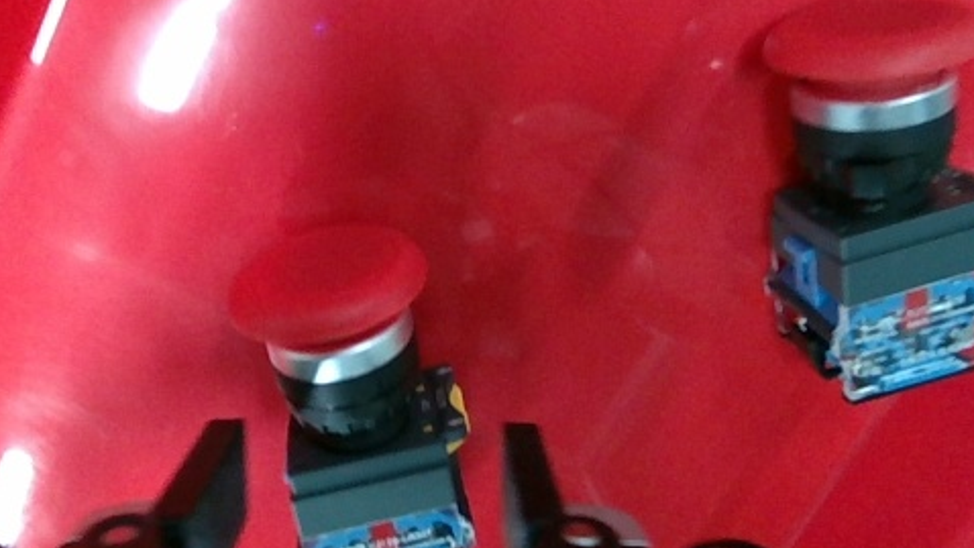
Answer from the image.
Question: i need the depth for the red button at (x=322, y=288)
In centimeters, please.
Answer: Approximately 15.5 centimeters

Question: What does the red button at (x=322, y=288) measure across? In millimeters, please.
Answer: Approximately 41 millimeters

